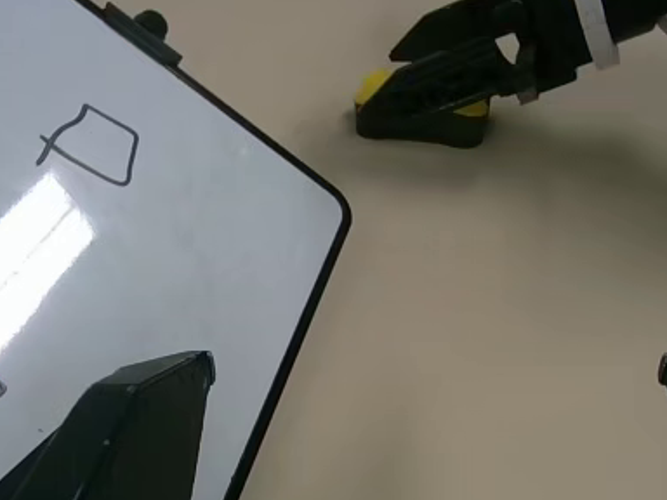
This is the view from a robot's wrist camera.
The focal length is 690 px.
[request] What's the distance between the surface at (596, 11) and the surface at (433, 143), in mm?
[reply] 107 millimeters
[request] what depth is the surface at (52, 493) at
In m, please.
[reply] 0.062 meters
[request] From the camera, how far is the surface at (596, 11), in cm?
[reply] 29.2 centimeters
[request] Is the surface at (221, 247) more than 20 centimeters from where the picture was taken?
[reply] yes
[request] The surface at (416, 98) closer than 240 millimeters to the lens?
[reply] no
